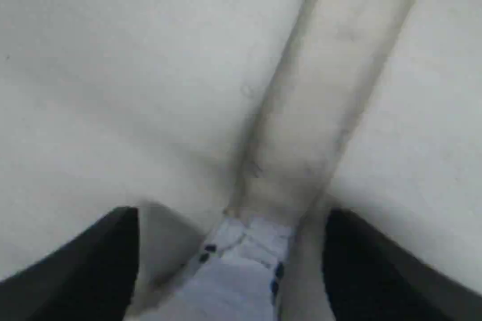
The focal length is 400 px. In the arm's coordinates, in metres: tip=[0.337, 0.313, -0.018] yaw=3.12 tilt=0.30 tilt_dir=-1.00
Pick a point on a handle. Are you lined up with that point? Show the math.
Handle: pixel (310, 112)
Spot straight below the gripper: (233, 237)
Offset right in the picture ≈ 0.020 m
Offset up in the picture ≈ 0.039 m
Picture right, in the arm's axes = (cos(yaw), sin(yaw)) = (cos(3.12), sin(3.12)) = (-1.000, 0.022)
Picture up, in the arm's axes = (-sin(yaw), cos(yaw)) = (-0.022, -1.000)
Move = offset right * picture right + offset up * picture up = 0.020 * (-1.000, 0.022) + 0.039 * (-0.022, -1.000) = (-0.021, -0.039) m
New position = tip + move = (0.337, 0.313) + (-0.021, -0.039) = (0.316, 0.274) m
Distance to move = sqrt((-0.021)^2 + (-0.039)^2) = 0.044 m
Lined up (within 0.02 m)? 0.044 >= 0.02, so no
